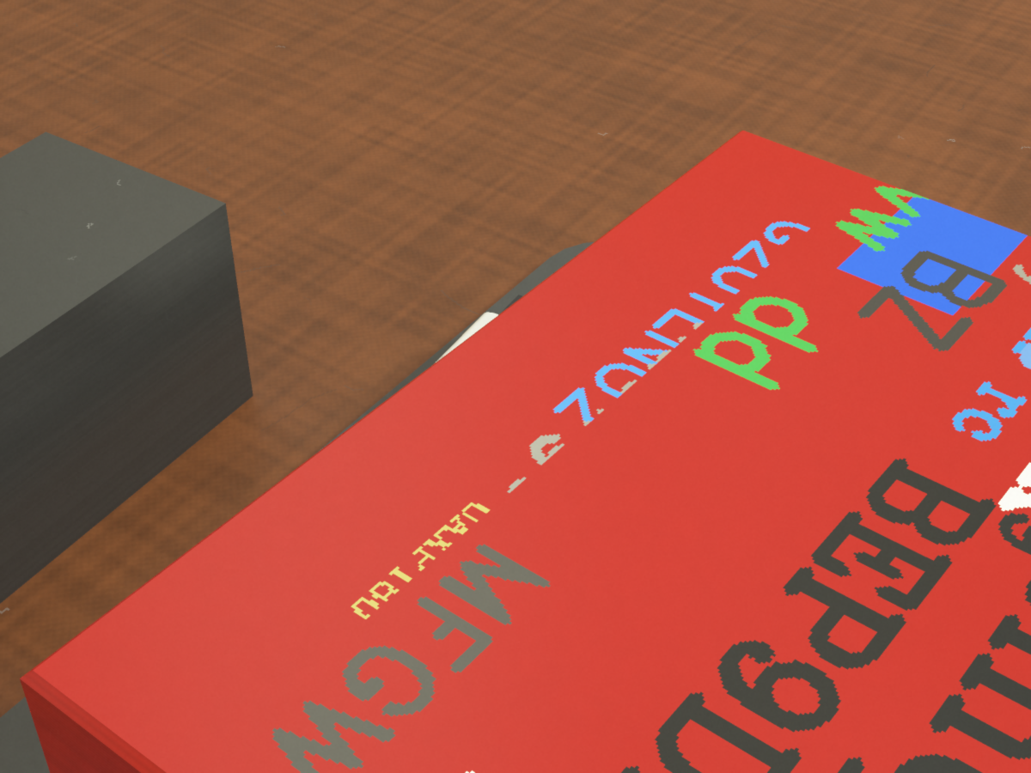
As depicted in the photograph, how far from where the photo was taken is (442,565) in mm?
120

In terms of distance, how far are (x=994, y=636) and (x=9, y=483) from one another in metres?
0.160

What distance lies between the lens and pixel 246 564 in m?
0.120

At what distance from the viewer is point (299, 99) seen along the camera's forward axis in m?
0.358

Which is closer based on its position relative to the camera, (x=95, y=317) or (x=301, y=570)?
(x=301, y=570)

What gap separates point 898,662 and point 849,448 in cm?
2.4

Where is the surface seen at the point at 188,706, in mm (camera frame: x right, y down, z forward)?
(-24, 23, 110)

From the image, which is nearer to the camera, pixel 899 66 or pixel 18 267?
pixel 18 267

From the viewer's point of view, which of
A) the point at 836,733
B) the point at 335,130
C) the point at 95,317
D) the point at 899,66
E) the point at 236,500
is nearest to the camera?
the point at 836,733

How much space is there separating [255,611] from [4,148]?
0.254m

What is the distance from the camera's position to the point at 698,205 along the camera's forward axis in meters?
0.161

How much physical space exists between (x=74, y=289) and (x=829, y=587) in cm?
14.7

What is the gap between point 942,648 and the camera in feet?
0.374

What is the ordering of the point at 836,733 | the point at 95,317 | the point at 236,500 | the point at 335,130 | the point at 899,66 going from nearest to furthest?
the point at 836,733
the point at 95,317
the point at 236,500
the point at 335,130
the point at 899,66

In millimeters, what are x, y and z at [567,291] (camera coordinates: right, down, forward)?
(5, -9, 149)

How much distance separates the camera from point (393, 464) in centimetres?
12.9

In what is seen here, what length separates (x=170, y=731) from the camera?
0.108m

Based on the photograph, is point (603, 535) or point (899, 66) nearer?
point (603, 535)

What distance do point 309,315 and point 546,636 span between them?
0.611 ft

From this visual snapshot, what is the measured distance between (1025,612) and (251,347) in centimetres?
19.2

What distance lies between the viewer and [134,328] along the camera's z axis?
23.9 centimetres

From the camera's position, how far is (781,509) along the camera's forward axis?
0.125 metres

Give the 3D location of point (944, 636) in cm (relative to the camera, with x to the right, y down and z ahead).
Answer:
(3.3, 1.9, 11.5)
